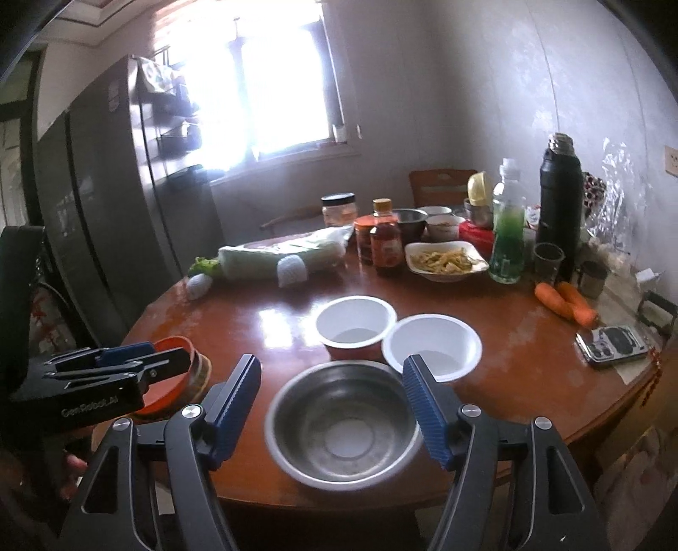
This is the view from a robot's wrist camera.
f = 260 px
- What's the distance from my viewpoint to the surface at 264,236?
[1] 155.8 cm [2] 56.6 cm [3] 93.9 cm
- 1
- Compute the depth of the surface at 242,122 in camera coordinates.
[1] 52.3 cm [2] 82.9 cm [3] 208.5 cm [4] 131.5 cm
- 4
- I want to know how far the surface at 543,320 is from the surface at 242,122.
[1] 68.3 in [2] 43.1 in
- 1
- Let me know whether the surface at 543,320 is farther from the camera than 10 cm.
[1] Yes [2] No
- 1
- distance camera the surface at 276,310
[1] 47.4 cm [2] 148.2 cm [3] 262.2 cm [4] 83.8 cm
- 1
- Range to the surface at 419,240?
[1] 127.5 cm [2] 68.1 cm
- 2
